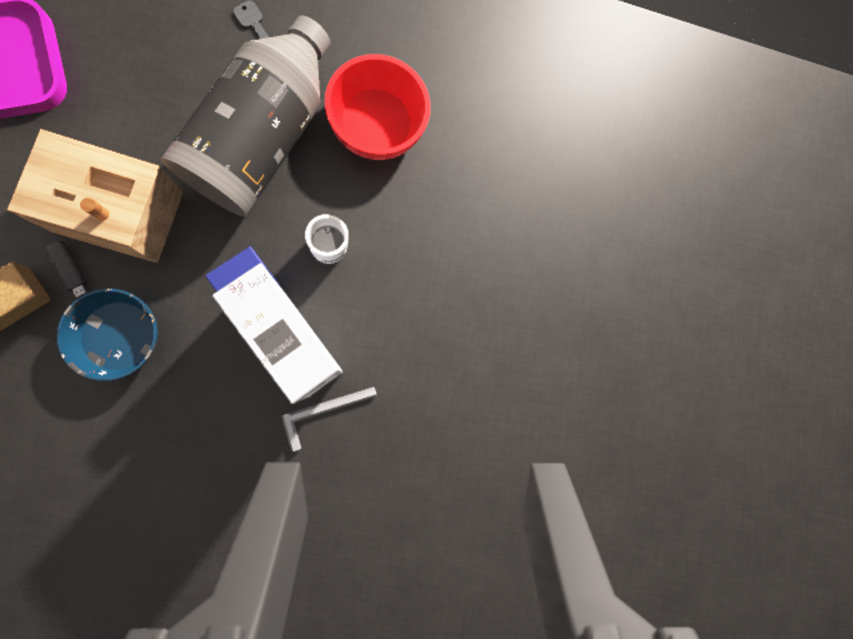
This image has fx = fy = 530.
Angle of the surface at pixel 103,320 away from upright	90°
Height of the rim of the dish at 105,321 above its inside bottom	1.7 centimetres
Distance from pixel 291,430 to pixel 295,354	13.5 centimetres
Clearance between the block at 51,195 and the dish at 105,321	2.9 centimetres
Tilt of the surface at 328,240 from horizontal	0°
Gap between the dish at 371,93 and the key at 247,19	6.4 centimetres
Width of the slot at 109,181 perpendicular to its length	1.3 centimetres
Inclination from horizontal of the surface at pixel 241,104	3°
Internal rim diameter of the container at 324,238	2.7 centimetres
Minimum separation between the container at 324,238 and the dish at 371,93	5.7 centimetres
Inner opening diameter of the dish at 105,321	6.3 centimetres
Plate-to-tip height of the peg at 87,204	2.0 centimetres
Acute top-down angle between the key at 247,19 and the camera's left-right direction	56°
